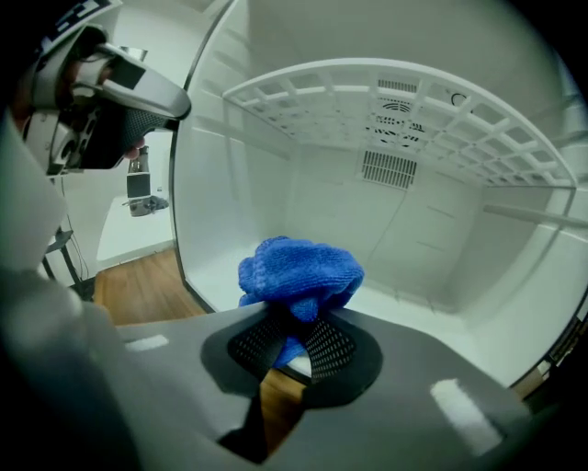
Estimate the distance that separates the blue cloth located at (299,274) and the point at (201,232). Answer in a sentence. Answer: The actual distance between the blue cloth located at (299,274) and the point at (201,232) is close to 0.139 m.
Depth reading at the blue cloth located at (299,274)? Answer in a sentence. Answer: The blue cloth located at (299,274) lies at roughly 0.075 m from the camera.
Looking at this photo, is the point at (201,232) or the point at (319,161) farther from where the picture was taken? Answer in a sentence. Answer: Depth comparison of the point at (201,232) and the point at (319,161): the farther is the point at (319,161).
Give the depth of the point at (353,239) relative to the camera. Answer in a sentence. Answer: The camera is separated from the point at (353,239) by 0.247 m.
